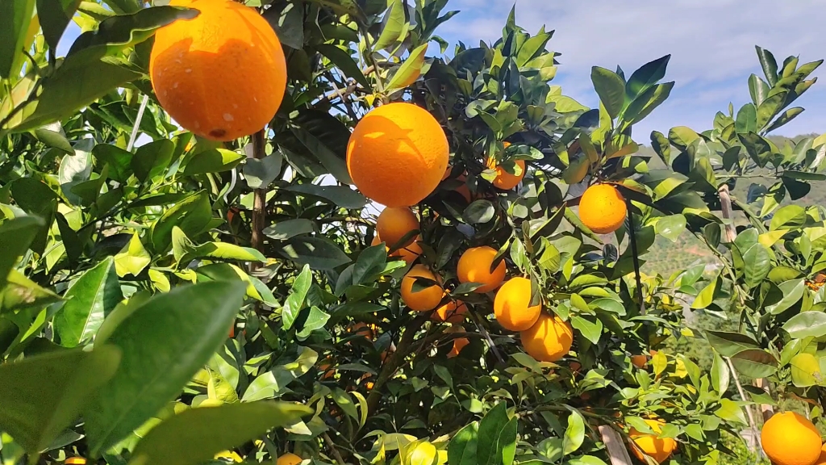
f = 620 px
width of the large orange @ (398, 155) (millimetres): 83
